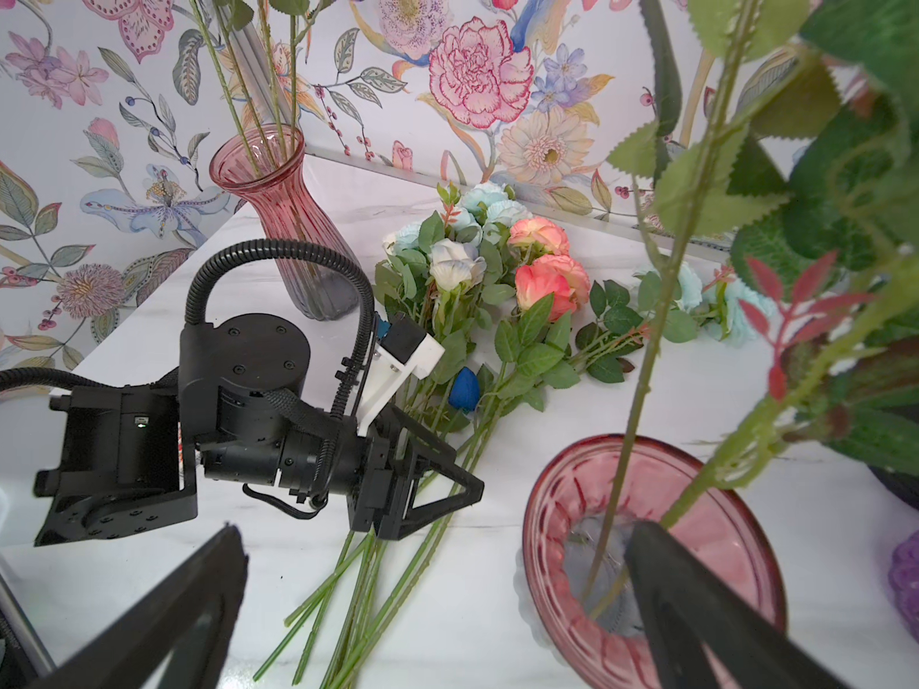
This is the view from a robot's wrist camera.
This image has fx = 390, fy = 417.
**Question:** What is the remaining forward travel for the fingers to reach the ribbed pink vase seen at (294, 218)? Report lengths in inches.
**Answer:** 14.9

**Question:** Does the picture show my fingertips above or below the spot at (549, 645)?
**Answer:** above

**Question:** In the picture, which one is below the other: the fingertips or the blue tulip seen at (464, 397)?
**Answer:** the fingertips

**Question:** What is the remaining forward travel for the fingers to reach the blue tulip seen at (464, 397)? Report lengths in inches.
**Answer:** 11.0

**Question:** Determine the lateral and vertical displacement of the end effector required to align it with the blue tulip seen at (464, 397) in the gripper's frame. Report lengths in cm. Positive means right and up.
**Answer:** +2.9, -15.3

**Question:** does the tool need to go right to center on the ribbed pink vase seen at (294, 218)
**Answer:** no

